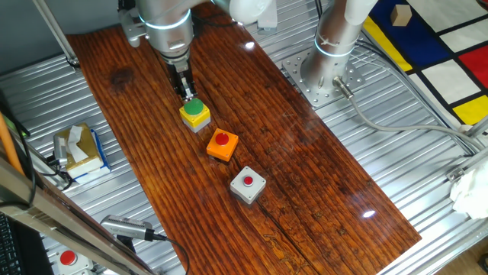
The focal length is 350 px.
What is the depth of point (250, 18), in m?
0.64
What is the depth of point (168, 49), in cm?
72.9
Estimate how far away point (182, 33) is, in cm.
70.7
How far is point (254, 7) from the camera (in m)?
0.62
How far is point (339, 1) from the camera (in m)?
0.92
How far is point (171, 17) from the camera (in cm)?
65.9
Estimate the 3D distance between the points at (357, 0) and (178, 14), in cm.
47.3
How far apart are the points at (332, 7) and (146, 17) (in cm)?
53.9
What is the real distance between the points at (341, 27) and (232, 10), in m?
0.47
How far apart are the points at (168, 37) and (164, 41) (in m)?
0.02
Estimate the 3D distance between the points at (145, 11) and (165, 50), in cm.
10.3
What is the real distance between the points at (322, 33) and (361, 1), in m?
0.18
